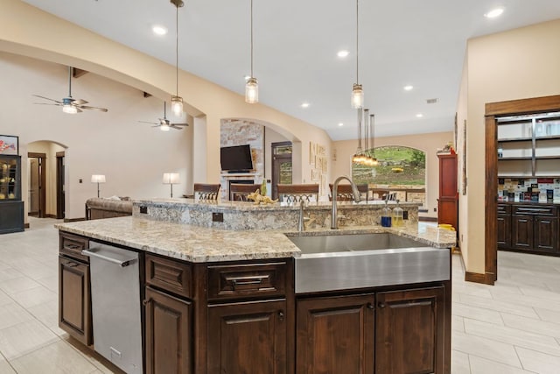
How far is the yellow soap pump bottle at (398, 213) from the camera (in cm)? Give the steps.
Edges: (397, 201), (397, 227)
True size ≈ 19.2 cm
Apparent size = 227 − 201 = 26 px
Focal length ≈ 290 px
Distance from the camera = focal length × true size ÷ apparent size = 290 × 19.2 ÷ 26 = 214.2 cm
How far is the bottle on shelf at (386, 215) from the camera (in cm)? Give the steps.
Edges: (386, 200), (386, 227)
True size ≈ 20.2 cm
Apparent size = 227 − 200 = 27 px
Distance from the camera = focal length × true size ÷ apparent size = 290 × 20.2 ÷ 27 = 217.0 cm
